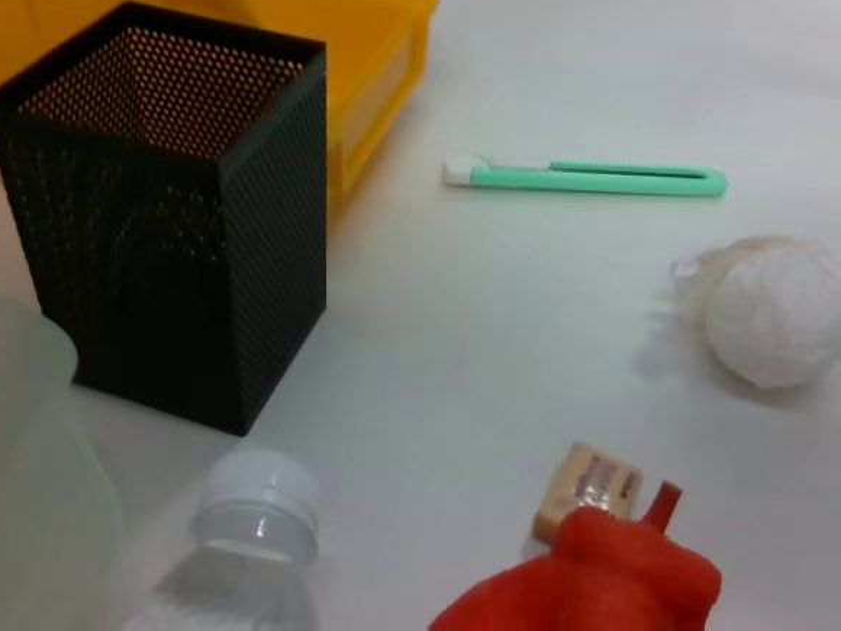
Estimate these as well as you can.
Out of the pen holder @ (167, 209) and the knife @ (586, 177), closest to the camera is the pen holder.
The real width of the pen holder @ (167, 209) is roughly 10.0 cm.
